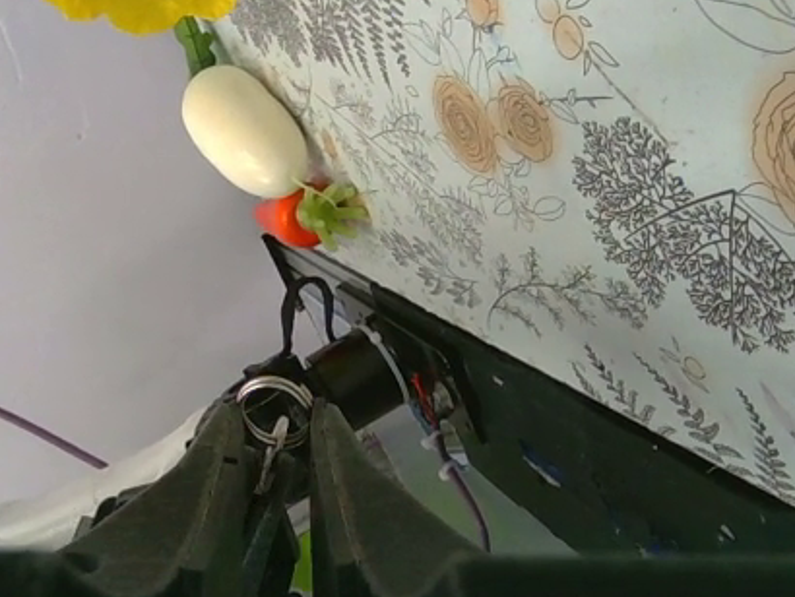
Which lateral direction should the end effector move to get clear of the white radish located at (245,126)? right
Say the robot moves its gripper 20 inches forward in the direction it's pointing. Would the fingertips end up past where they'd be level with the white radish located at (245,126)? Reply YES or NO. YES
